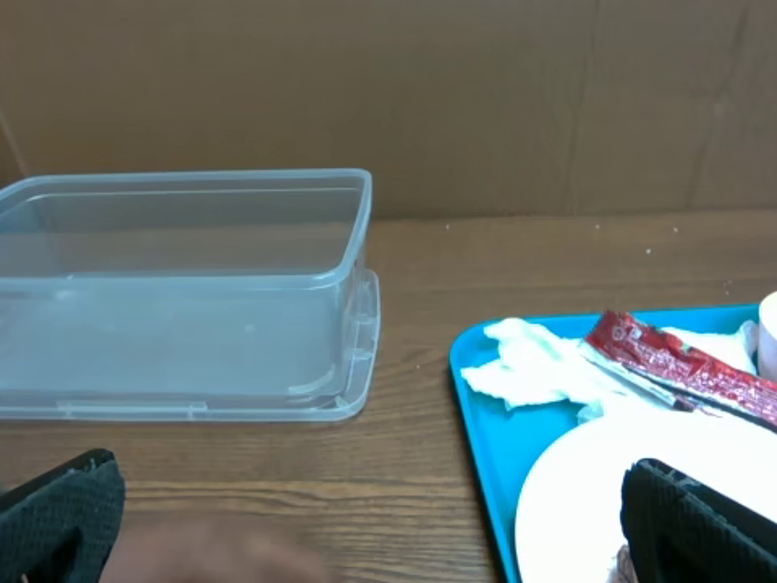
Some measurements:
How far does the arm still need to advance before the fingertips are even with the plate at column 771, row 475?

~12.6 cm

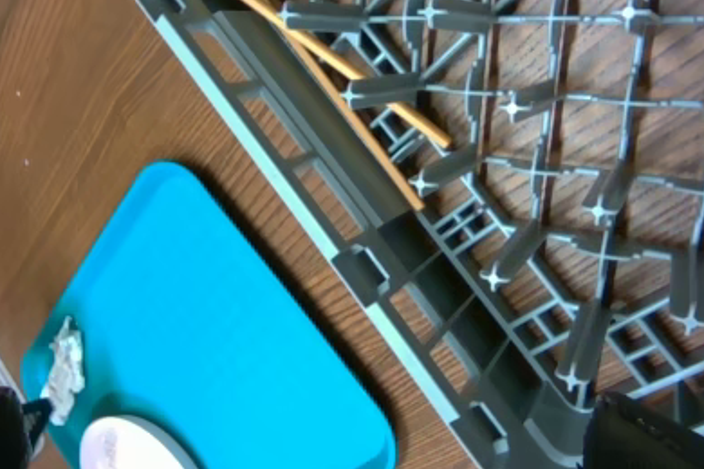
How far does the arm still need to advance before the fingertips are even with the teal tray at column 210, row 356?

~33.7 cm

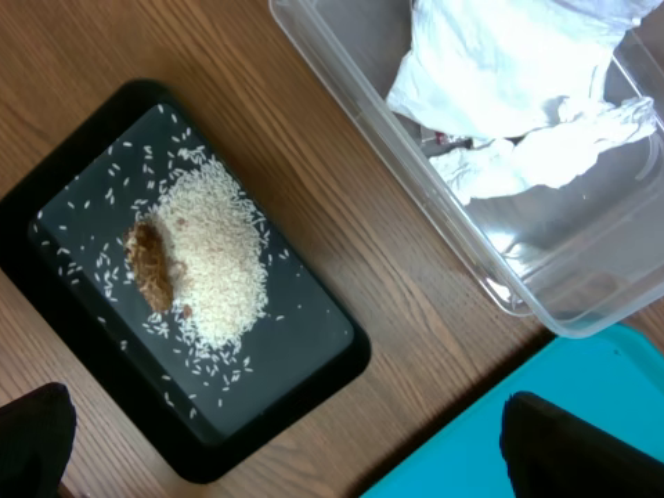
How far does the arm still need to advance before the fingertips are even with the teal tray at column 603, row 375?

~20.5 cm

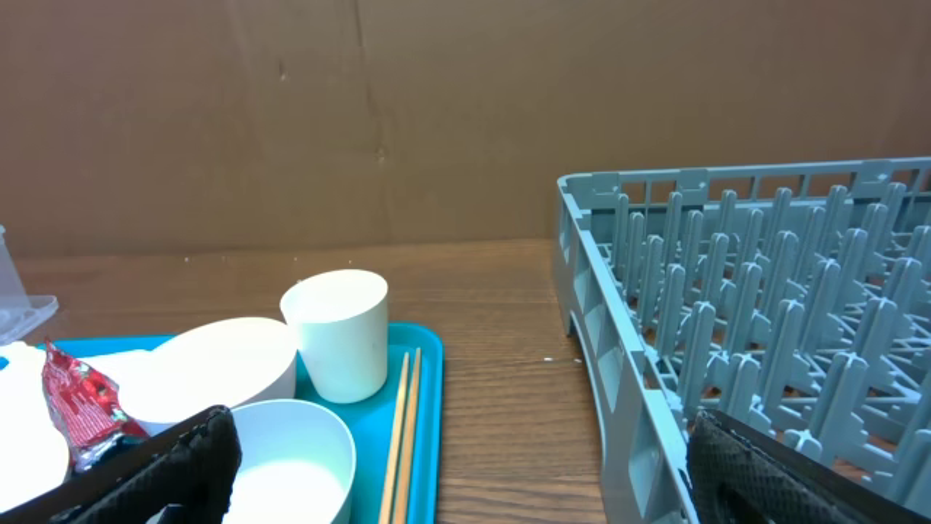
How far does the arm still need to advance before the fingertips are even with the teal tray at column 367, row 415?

~20.1 cm

